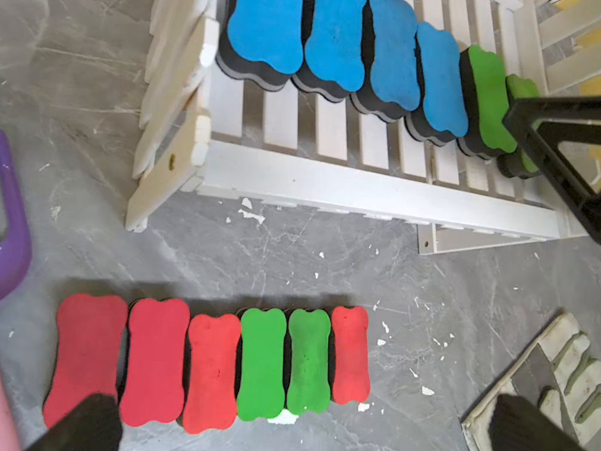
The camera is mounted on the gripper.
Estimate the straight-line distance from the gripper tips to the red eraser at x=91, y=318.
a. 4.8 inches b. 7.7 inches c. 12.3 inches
b
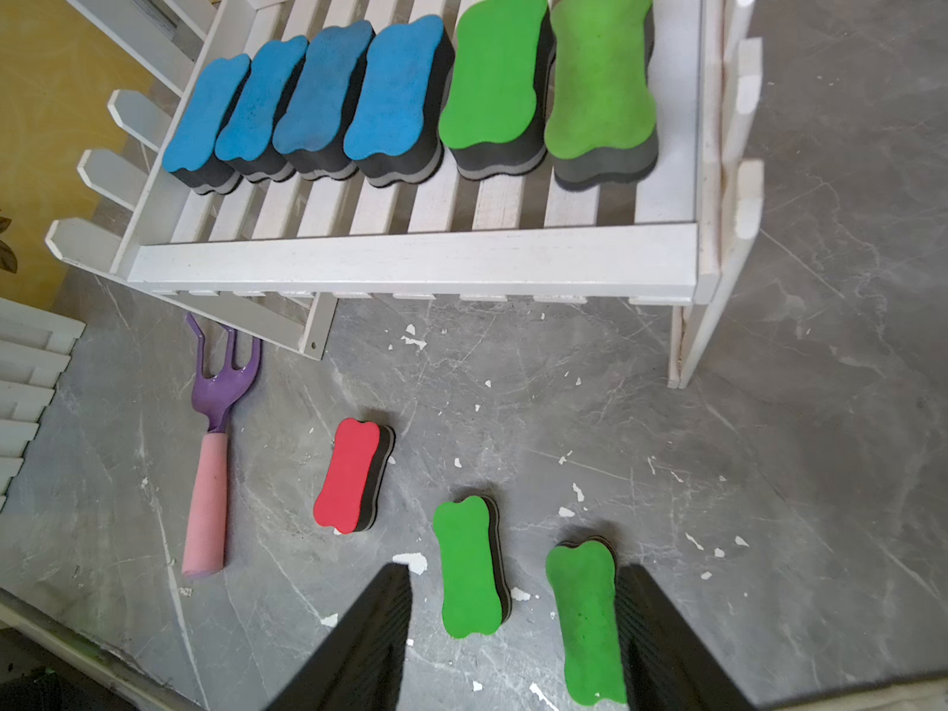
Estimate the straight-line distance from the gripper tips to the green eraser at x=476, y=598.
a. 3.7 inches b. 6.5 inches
b
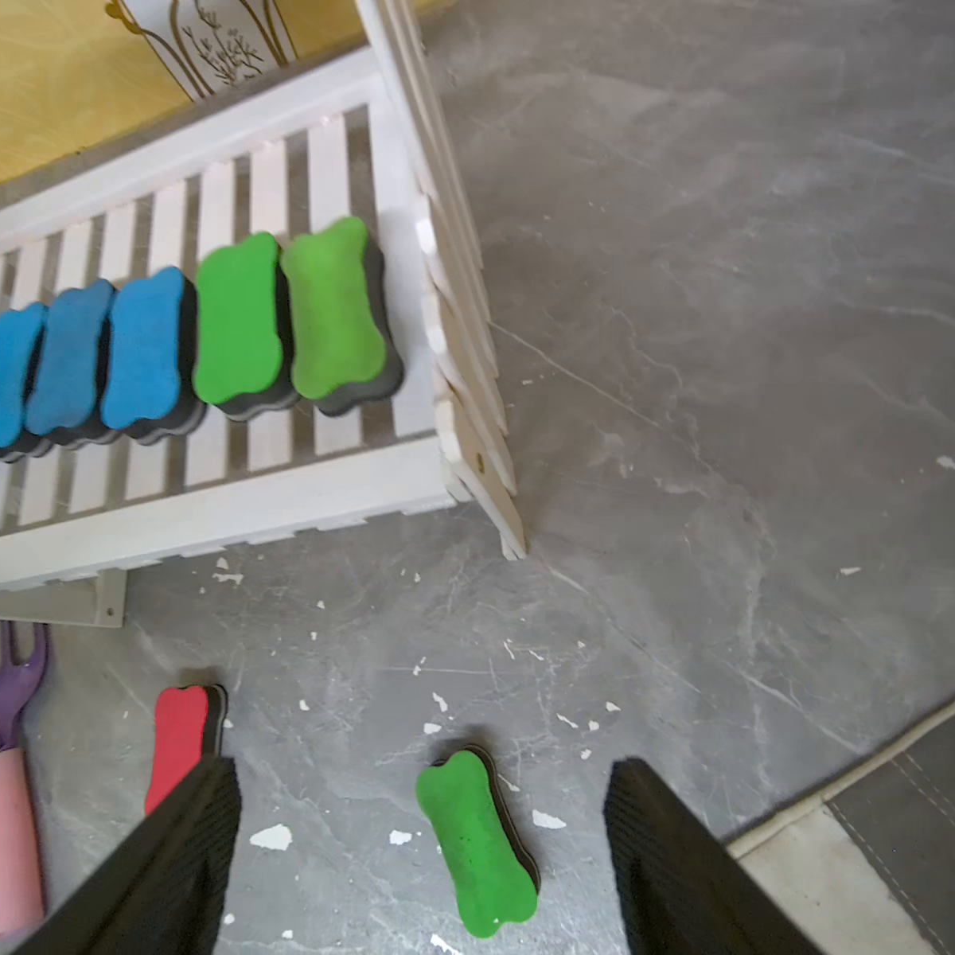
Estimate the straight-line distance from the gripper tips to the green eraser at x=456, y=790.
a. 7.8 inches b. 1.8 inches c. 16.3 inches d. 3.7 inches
a
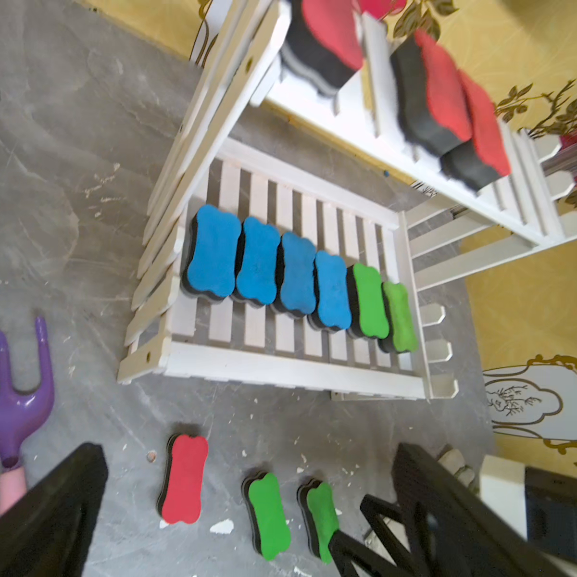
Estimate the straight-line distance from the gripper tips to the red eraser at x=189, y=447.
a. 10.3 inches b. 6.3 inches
a
